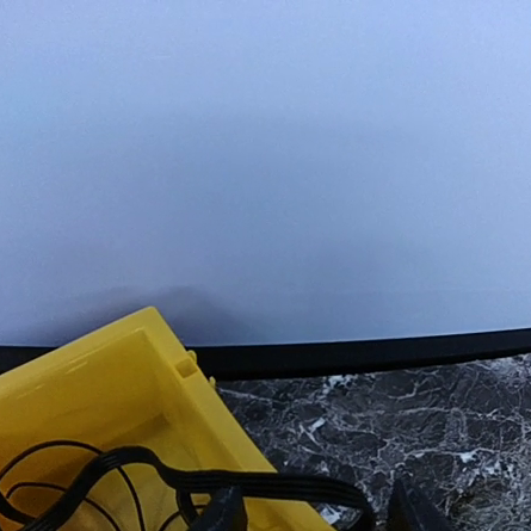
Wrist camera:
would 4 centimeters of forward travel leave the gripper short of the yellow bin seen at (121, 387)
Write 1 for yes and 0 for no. 1
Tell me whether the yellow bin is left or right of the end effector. To bring the tool in line with the yellow bin, nudge it left.
